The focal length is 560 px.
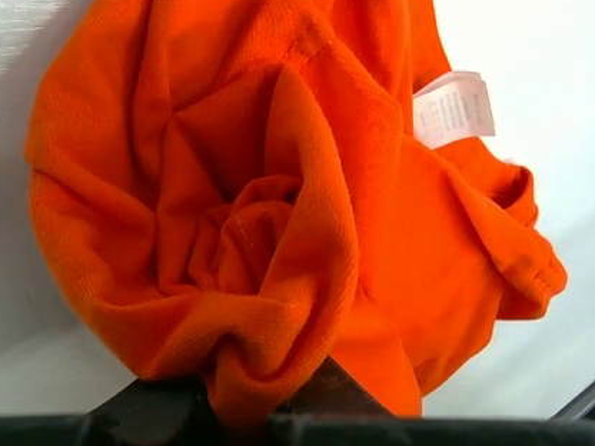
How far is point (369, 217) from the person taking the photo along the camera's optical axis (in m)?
0.163

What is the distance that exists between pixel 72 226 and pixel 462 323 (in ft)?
0.605

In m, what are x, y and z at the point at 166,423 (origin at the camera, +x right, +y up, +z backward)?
(-0.017, -0.026, -0.070)

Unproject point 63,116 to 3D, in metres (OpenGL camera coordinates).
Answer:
(-0.048, 0.022, -0.115)

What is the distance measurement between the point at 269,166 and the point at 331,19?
4.5 cm

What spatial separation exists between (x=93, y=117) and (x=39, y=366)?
0.236 feet

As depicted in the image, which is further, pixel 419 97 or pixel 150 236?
pixel 419 97

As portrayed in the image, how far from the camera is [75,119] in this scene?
11.6cm

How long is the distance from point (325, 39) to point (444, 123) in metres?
0.077

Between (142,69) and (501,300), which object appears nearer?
(142,69)

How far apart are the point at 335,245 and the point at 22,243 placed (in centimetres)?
8.1

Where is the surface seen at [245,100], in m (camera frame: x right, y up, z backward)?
(-0.012, 0.027, -0.127)

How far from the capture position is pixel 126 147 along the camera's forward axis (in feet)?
0.413

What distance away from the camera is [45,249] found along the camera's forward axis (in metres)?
0.110

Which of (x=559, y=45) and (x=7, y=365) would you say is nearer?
(x=7, y=365)

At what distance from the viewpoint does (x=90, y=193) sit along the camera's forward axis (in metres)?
0.115

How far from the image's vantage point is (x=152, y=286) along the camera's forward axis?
0.118 meters

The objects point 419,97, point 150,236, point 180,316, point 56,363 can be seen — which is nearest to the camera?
point 180,316

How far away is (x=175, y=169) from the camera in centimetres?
12.6

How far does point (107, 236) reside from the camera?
0.117 metres

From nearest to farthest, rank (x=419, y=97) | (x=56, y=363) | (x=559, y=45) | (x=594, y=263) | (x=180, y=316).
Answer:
(x=180, y=316) < (x=56, y=363) < (x=419, y=97) < (x=559, y=45) < (x=594, y=263)

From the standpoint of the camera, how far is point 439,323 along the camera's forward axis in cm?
23.6

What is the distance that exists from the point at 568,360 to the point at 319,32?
39.4 cm
